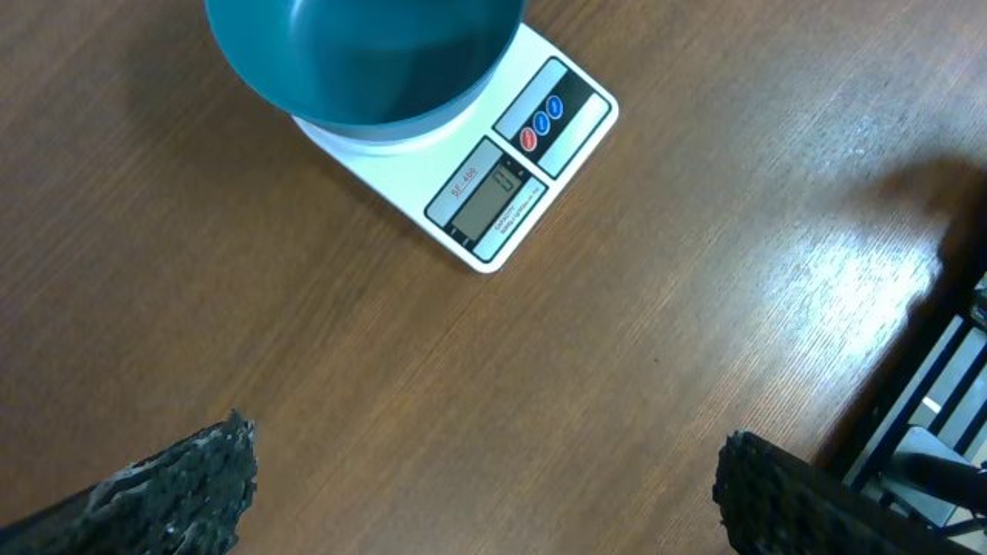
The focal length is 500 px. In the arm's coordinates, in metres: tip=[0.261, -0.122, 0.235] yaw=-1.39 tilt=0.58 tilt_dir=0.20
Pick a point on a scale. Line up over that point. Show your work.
Scale: at (394, 174)
Spot straight below the gripper: (494, 372)
Error right in the picture ≈ -0.067 m
Error up in the picture ≈ 0.128 m
Picture right, in the arm's axes = (cos(yaw), sin(yaw)) = (cos(-1.39), sin(-1.39)) = (0.180, -0.984)
Picture up, in the arm's axes = (-sin(yaw), cos(yaw)) = (0.984, 0.180)
Move = error right × picture right + error up × picture up = -0.067 × (0.180, -0.984) + 0.128 × (0.984, 0.180) = (0.114, 0.089) m
New position = tip + move = (0.261, -0.122) + (0.114, 0.089) = (0.375, -0.033) m
Length of the move = √(0.114² + 0.089²) = 0.145 m
Lined up to begin with (within 0.02 m)? 0.145 ≥ 0.02, so no
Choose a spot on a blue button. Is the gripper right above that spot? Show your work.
Blue button: at (552, 113)
Spot straight below the gripper: (494, 372)
Error right in the picture ≈ 0.037 m
Error up in the picture ≈ 0.174 m
Picture right, in the arm's axes = (cos(yaw), sin(yaw)) = (cos(-1.39), sin(-1.39)) = (0.180, -0.984)
Picture up, in the arm's axes = (-sin(yaw), cos(yaw)) = (0.984, 0.180)
Move = error right × picture right + error up × picture up = 0.037 × (0.180, -0.984) + 0.174 × (0.984, 0.180) = (0.178, -0.005) m
New position = tip + move = (0.261, -0.122) + (0.178, -0.005) = (0.439, -0.127) m
Length of the move = √(0.178² + (-0.005)²) = 0.178 m
Lined up (within 0.02 m)? 0.178 ≥ 0.02, so no
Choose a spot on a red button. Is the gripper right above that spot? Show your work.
Red button: at (529, 137)
Spot straight below the gripper: (494, 372)
Error right in the picture ≈ 0.022 m
Error up in the picture ≈ 0.157 m
Picture right, in the arm's axes = (cos(yaw), sin(yaw)) = (cos(-1.39), sin(-1.39)) = (0.180, -0.984)
Picture up, in the arm's axes = (-sin(yaw), cos(yaw)) = (0.984, 0.180)
Move = error right × picture right + error up × picture up = 0.022 × (0.180, -0.984) + 0.157 × (0.984, 0.180) = (0.158, 0.007) m
New position = tip + move = (0.261, -0.122) + (0.158, 0.007) = (0.419, -0.115) m
Length of the move = √(0.158² + 0.007²) = 0.158 m
Lined up (within 0.02 m)? 0.158 ≥ 0.02, so no
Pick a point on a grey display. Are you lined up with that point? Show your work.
Grey display: at (491, 195)
Spot straight below the gripper: (494, 372)
Error right in the picture ≈ -0.004 m
Error up in the picture ≈ 0.118 m
Picture right, in the arm's axes = (cos(yaw), sin(yaw)) = (cos(-1.39), sin(-1.39)) = (0.180, -0.984)
Picture up, in the arm's axes = (-sin(yaw), cos(yaw)) = (0.984, 0.180)
Move = error right × picture right + error up × picture up = -0.004 × (0.180, -0.984) + 0.118 × (0.984, 0.180) = (0.115, 0.025) m
New position = tip + move = (0.261, -0.122) + (0.115, 0.025) = (0.376, -0.097) m
Length of the move = √(0.115² + 0.025²) = 0.118 m
Lined up (within 0.02 m)? 0.118 ≥ 0.02, so no
